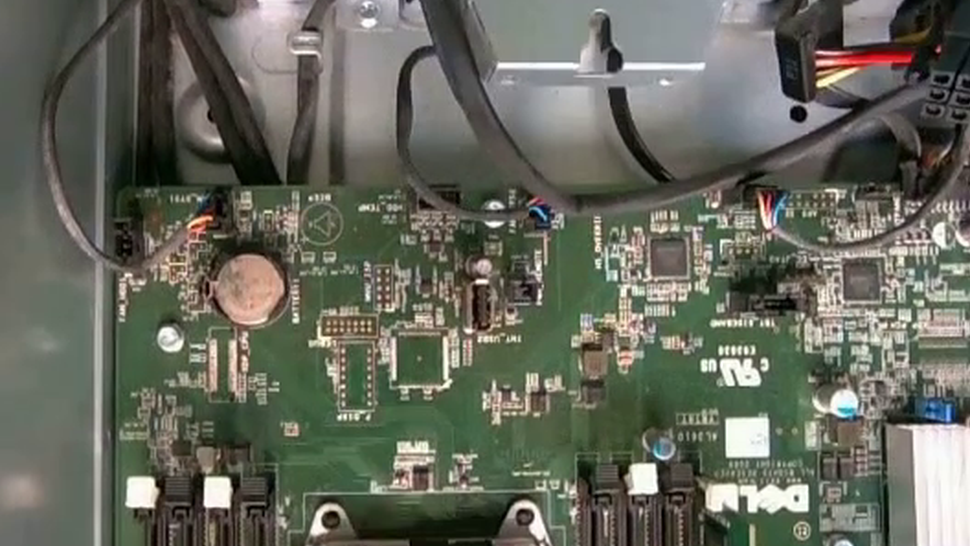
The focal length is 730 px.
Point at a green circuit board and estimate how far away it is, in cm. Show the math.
Pixel: (447, 368)
Endpoints: (116, 439), (880, 439)
Apparent span = 880 - 116 = 764 px
True span: about 22.4 cm
Depth = focal length * true span / apparent span = 730 * 22.4 / 764 = 21.4 cm
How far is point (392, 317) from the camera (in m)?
0.212
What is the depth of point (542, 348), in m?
0.212
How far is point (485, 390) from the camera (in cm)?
21.1
